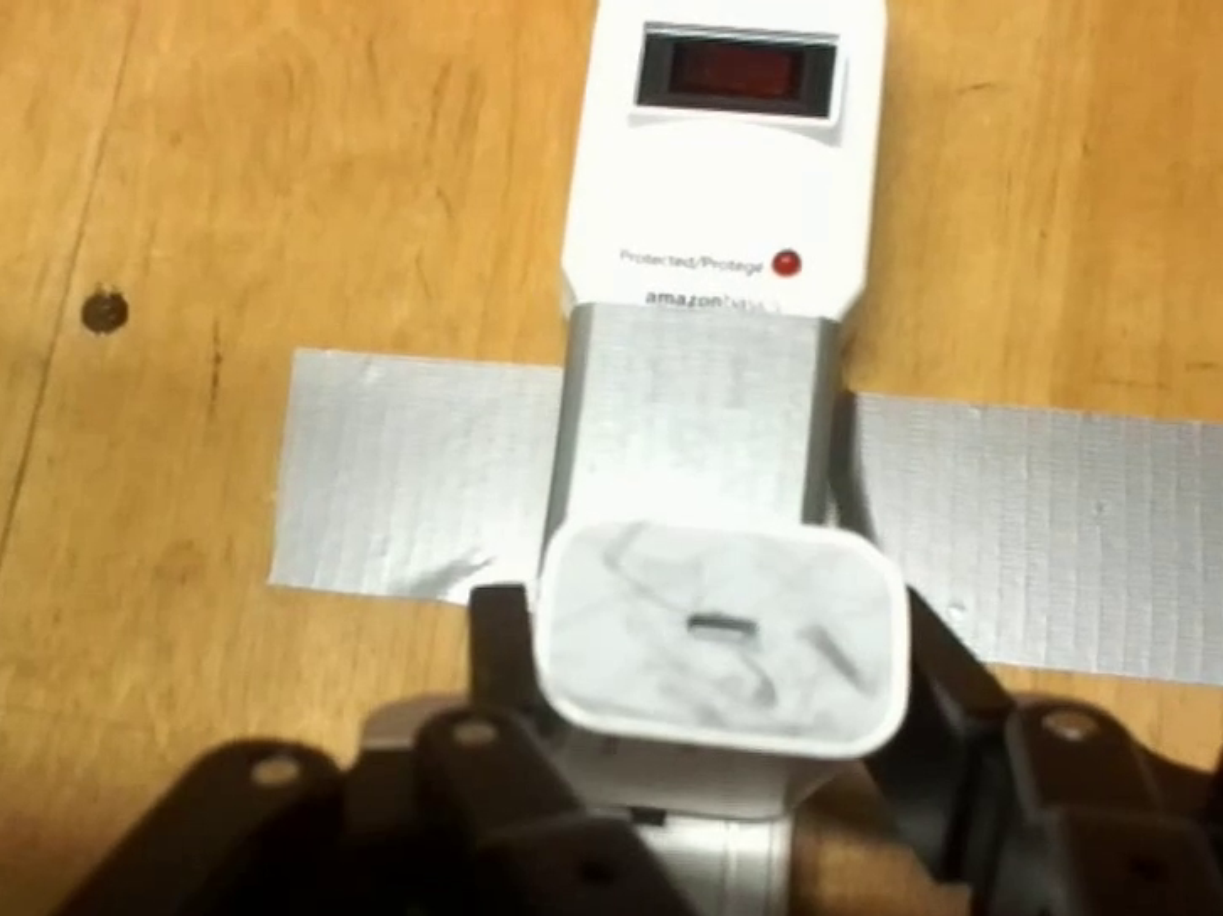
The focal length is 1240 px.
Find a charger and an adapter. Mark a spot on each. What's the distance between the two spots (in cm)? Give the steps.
Charger: at (760, 665), depth: about 13.9 cm
Adapter: at (725, 202), depth: about 20.4 cm
Offset in the image plane: about 7.4 cm
Depth offset = 20.4 - 13.9 = 6.5 cm
Distance = sqrt(offset in the image plane^2 + depth offset^2) = sqrt(7.4^2 + 6.5^2) = 9.8 cm
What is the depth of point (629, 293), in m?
0.203
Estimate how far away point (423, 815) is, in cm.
11.8
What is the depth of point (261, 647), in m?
0.225
